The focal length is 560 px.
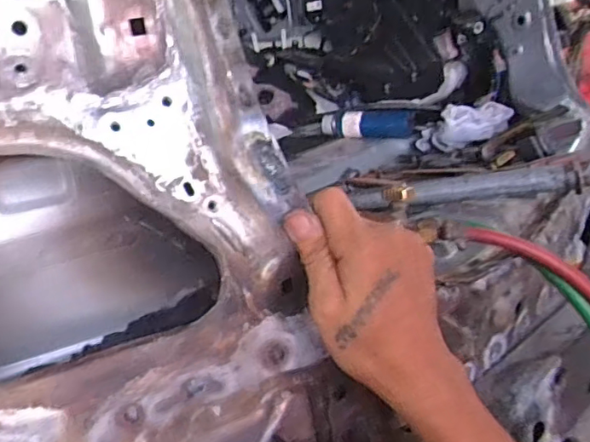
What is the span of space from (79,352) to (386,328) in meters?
0.219

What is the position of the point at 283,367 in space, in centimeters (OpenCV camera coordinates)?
(-0.7, 8.9, 34.7)

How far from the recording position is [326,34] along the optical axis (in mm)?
1651

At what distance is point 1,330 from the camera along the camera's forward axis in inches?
14.33

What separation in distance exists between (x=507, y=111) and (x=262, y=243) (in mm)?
1008

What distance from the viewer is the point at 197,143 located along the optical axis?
0.324m

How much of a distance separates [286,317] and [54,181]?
0.575ft

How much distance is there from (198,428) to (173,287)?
12.5 cm

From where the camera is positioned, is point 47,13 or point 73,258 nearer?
point 47,13

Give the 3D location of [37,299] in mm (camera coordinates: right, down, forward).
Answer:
(-170, 51, 373)

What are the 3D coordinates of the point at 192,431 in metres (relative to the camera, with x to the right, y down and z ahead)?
(-0.059, 0.120, 0.328)

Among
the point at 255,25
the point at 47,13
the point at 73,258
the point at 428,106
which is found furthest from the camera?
the point at 255,25

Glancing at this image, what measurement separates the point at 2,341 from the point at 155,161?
0.533 feet

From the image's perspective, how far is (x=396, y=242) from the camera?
0.320 m

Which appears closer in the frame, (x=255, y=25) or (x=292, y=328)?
(x=292, y=328)

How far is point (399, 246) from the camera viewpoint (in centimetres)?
32.0

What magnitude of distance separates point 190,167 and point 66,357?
17.2cm

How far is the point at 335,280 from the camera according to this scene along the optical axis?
1.047 feet

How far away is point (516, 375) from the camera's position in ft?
1.654

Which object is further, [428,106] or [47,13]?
[428,106]

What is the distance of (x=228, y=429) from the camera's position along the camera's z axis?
0.342 metres

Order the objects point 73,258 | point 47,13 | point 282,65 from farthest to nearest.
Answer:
point 282,65 > point 73,258 > point 47,13

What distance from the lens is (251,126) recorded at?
1.065 ft
